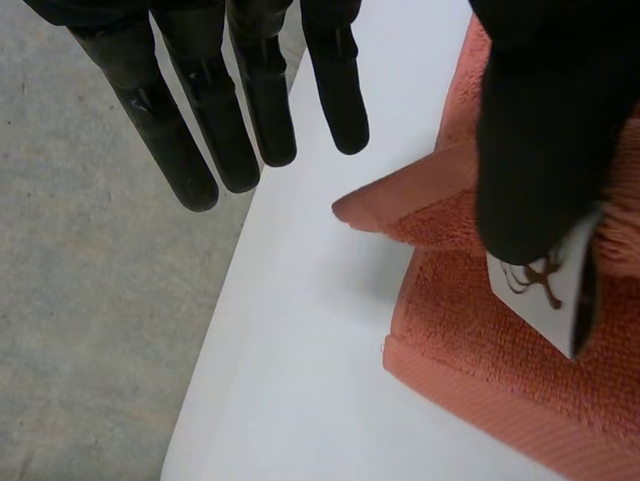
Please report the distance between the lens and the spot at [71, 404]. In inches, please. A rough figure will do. around 18 inches
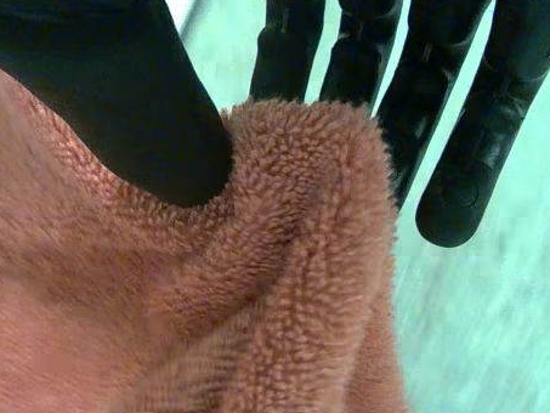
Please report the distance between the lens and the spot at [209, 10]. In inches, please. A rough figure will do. around 35 inches
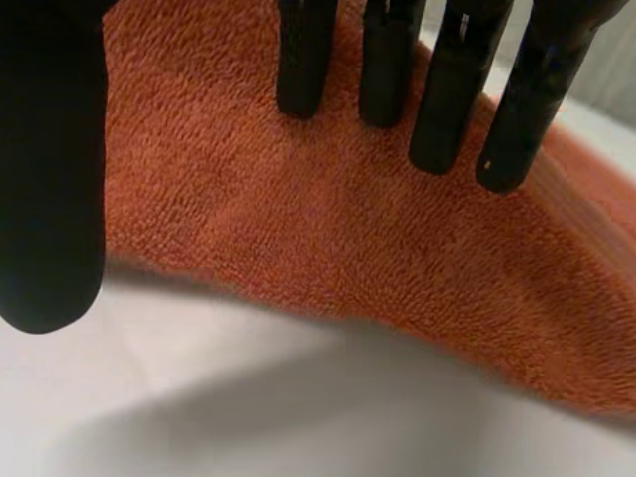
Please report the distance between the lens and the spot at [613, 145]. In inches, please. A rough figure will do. around 19 inches
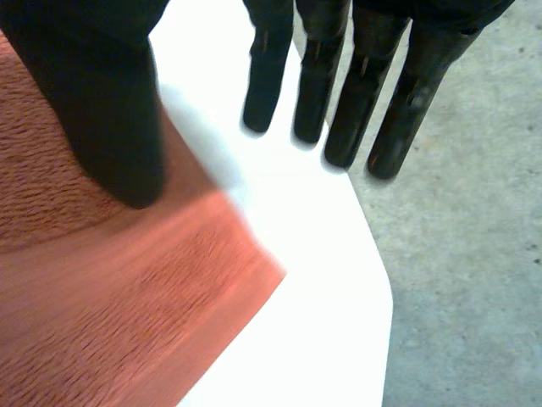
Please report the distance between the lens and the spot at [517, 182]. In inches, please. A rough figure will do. around 18 inches
